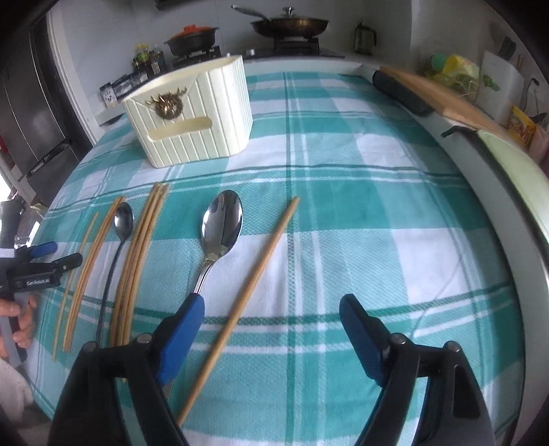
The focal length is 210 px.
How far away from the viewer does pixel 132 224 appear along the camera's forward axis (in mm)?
209

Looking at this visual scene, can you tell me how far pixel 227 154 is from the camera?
0.266 meters

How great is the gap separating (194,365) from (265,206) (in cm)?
16.1

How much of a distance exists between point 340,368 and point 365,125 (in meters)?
0.346

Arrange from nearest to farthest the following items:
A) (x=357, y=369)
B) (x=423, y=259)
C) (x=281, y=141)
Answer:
(x=357, y=369) → (x=423, y=259) → (x=281, y=141)

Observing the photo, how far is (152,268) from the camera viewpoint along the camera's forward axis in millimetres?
183

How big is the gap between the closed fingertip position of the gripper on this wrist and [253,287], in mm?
38

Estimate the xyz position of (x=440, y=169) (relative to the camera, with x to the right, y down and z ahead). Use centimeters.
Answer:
(24.9, -10.0, 22.3)

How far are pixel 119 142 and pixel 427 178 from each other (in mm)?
635

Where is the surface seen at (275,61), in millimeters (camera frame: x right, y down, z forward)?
(13, -535, 476)

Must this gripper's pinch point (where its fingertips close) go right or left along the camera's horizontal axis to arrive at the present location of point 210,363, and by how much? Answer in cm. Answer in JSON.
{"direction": "left", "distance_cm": 4.5}

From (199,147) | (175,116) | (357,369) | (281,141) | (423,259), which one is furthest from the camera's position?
(281,141)

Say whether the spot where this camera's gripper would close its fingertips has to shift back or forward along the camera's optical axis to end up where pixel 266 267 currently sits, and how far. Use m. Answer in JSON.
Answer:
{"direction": "forward", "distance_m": 0.045}

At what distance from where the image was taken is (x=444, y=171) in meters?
0.222

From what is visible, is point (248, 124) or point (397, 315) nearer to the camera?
point (397, 315)

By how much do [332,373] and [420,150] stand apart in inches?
12.88

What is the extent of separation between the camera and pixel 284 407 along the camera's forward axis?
11.1 cm

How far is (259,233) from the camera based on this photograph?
19.3 centimetres

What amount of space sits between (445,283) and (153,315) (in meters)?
0.265

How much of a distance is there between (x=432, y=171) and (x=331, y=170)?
0.516 ft

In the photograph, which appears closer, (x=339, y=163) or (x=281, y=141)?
(x=339, y=163)

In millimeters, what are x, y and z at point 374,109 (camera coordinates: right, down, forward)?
(211, -260, 334)

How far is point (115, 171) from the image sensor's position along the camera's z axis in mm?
307

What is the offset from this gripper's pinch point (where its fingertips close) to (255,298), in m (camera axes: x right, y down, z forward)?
(-0.013, 0.012, 0.031)

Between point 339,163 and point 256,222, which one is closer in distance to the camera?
point 256,222

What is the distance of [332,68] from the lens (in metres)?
0.480

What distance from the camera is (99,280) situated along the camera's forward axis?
0.590 ft
